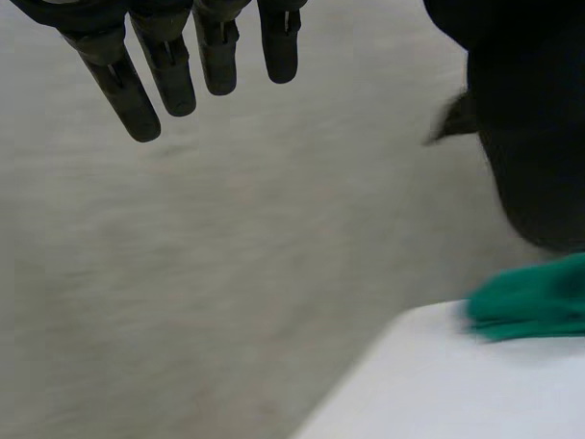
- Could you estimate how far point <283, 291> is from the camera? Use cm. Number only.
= 74.3
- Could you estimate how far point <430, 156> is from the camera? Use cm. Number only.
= 119.2
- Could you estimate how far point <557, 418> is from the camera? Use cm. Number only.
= 40.7
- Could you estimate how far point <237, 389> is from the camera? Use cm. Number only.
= 63.2
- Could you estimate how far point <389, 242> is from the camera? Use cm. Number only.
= 96.0
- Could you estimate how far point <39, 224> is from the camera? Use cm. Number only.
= 54.9
